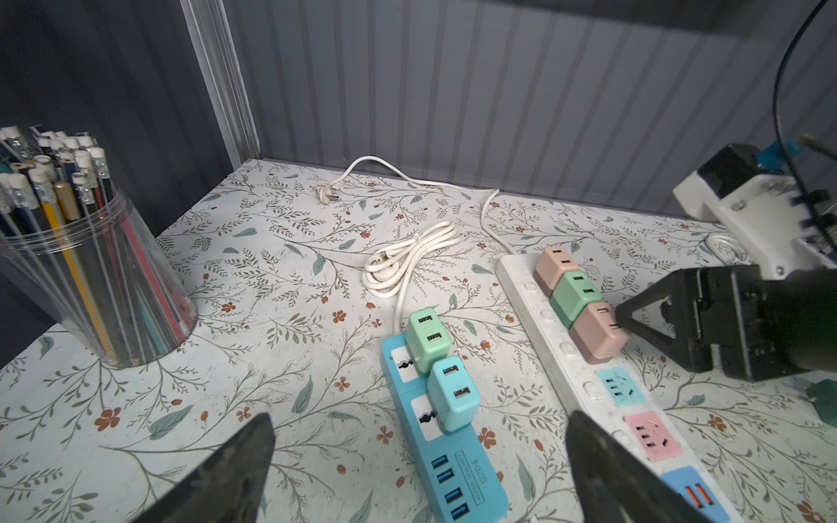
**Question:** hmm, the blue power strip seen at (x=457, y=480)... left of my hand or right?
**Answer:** right

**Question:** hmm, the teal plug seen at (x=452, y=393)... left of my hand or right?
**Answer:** right

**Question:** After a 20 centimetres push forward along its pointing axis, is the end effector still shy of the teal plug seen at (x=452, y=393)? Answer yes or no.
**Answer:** no

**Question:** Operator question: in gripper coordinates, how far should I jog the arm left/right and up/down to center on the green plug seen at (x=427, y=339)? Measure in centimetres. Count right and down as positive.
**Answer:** [1.0, 7.9]

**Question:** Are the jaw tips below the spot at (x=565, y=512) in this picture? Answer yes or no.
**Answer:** no

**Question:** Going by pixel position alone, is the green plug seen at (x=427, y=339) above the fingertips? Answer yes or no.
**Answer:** yes

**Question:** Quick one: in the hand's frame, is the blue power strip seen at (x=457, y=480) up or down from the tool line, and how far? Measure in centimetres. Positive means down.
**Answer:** 14.7

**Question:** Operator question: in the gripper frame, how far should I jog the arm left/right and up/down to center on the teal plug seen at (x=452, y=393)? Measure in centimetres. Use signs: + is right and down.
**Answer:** [2.7, 9.2]

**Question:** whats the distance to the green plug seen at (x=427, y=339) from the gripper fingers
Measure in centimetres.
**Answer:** 15.5

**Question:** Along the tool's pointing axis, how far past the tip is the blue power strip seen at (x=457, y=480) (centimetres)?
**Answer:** 6.6

